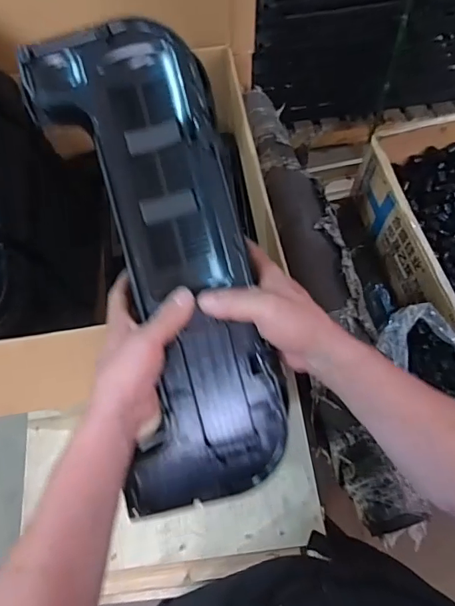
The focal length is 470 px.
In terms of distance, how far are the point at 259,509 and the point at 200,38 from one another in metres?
0.859

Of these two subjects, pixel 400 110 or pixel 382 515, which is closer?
pixel 382 515

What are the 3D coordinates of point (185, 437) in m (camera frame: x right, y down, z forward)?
(-0.043, 0.138, 0.476)

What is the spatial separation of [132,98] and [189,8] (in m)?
0.461

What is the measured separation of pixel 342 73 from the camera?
1.889 metres

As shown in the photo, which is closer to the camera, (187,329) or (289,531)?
(187,329)

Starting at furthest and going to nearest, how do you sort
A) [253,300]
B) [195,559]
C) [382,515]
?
[195,559]
[382,515]
[253,300]

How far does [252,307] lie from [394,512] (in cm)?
40.6

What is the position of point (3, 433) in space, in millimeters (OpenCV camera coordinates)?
(-771, 450, 1602)

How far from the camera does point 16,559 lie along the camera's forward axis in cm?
36.7

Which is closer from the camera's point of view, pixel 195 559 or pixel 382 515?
pixel 382 515

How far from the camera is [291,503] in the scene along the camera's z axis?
0.830 meters

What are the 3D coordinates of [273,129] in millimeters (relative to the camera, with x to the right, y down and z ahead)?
(92, -347, 928)

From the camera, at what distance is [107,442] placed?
1.338 ft

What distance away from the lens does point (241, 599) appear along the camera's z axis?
0.646m

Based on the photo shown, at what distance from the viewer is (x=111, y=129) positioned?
469mm

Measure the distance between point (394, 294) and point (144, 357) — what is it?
2.343 feet

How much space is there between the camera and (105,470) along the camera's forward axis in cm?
40.6

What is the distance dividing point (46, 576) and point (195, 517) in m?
0.504

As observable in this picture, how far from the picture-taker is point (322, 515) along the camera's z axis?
81.3 centimetres

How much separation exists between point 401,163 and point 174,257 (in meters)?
0.748

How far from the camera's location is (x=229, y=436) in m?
0.474

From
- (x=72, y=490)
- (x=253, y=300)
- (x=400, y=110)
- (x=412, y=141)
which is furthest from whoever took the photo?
(x=400, y=110)
